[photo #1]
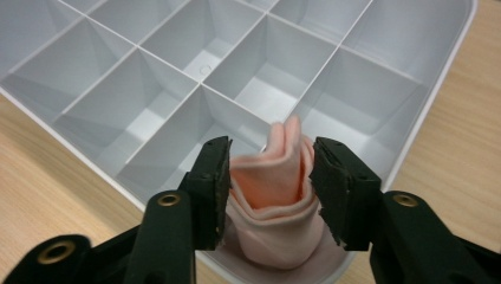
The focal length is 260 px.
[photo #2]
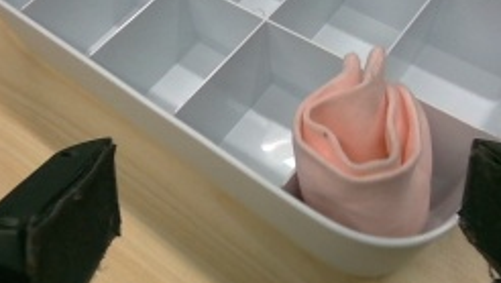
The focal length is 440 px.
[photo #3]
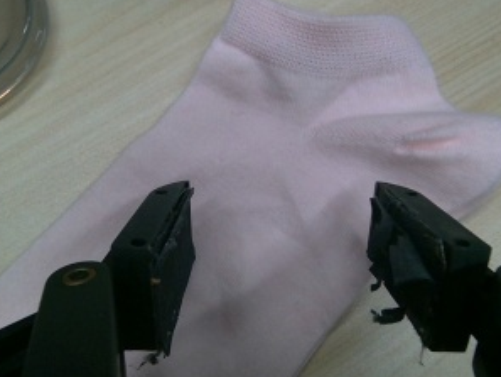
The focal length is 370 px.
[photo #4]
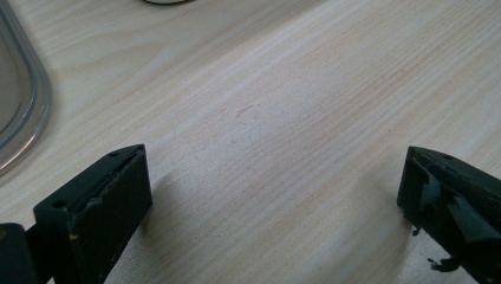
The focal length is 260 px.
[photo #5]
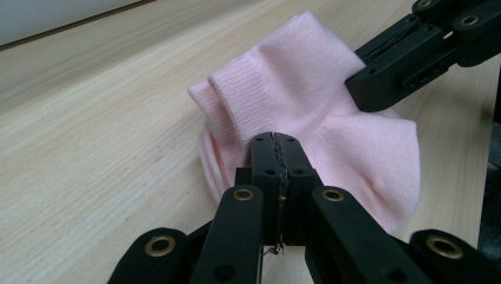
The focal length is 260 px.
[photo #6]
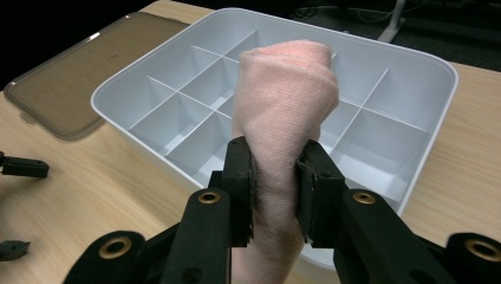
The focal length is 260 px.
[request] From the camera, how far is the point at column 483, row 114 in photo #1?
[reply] 214 mm
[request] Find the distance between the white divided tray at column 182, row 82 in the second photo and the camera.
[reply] 280 mm
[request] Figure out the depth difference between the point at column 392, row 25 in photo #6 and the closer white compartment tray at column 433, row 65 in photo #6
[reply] 1242 mm
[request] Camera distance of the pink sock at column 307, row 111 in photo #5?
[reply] 97 mm
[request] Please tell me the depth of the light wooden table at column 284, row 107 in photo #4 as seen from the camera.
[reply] 113 mm
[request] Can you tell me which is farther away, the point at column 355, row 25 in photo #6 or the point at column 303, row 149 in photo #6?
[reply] the point at column 355, row 25 in photo #6
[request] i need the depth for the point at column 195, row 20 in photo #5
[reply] 187 mm
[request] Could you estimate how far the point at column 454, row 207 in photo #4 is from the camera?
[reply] 62 mm
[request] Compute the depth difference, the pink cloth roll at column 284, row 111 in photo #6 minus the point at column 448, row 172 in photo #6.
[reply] -173 mm
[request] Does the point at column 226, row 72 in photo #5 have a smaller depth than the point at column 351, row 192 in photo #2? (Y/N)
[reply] Y
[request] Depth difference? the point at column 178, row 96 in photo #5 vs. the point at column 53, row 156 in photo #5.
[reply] 32 mm
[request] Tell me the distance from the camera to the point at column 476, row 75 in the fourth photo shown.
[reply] 121 mm
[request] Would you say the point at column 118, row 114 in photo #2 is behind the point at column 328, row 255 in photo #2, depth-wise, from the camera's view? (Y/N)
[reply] Y
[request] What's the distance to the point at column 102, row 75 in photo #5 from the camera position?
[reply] 142 mm
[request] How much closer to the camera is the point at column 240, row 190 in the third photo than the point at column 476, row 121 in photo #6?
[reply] 170 mm
